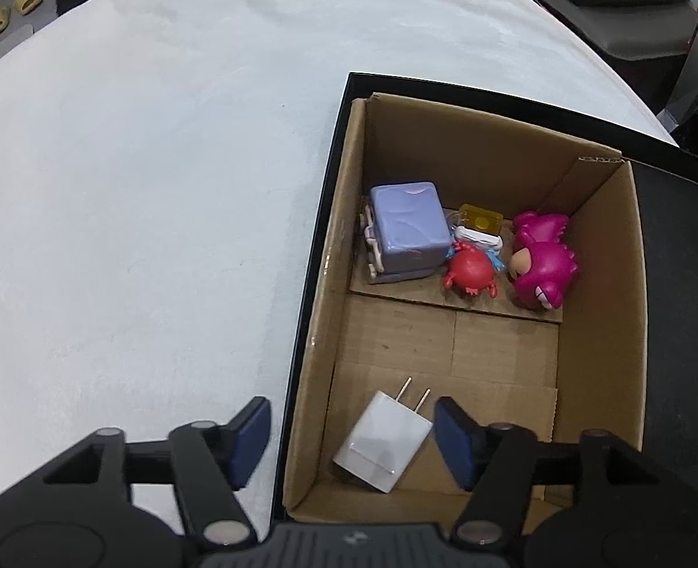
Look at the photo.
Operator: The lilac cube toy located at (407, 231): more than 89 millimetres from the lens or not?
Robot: yes
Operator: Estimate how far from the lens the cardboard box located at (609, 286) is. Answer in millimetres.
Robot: 197 millimetres
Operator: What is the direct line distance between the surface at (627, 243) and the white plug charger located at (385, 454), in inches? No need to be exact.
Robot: 6 inches
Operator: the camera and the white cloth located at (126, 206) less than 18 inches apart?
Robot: yes
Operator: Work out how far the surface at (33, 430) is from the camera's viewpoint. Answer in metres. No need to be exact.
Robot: 0.23 metres
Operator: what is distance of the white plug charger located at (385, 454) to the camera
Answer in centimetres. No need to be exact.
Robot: 21 centimetres
